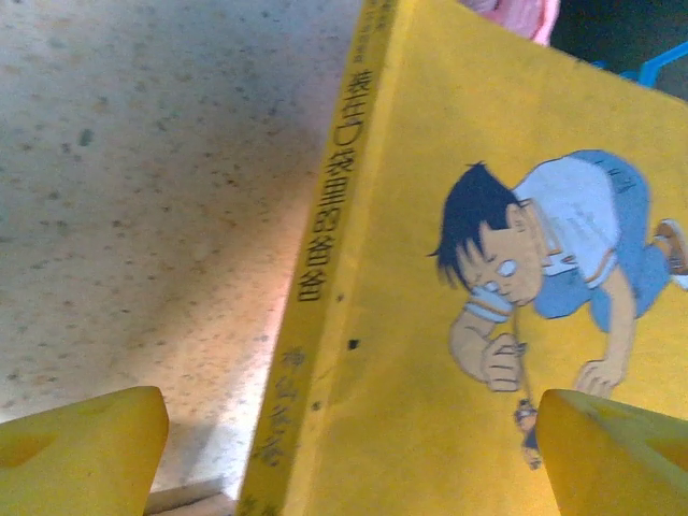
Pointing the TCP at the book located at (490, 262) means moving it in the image up.
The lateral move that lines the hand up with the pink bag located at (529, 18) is 6 inches right.
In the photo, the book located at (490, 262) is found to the right of the gripper.
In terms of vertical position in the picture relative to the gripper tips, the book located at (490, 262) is further up.
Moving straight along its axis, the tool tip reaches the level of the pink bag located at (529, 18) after 14 inches.
